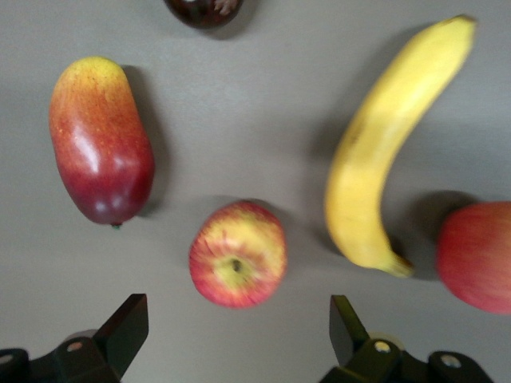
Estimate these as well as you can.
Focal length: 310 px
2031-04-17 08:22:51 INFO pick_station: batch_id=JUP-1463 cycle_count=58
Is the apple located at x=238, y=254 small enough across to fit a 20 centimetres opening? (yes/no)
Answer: Yes
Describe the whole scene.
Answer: Several fruits lie spread out on a plain grey surface, including a banana, a red and yellow apple and what looks like a mango. A red, apple-like fruit is cut off at the right edge, and a shiny dark round object is cut off at the top. Two black gripper fingers reach in from the bottom.
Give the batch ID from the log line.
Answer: JUP-1463
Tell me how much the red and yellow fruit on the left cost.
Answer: Can't tell its price from a photo.
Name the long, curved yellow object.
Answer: A banana.
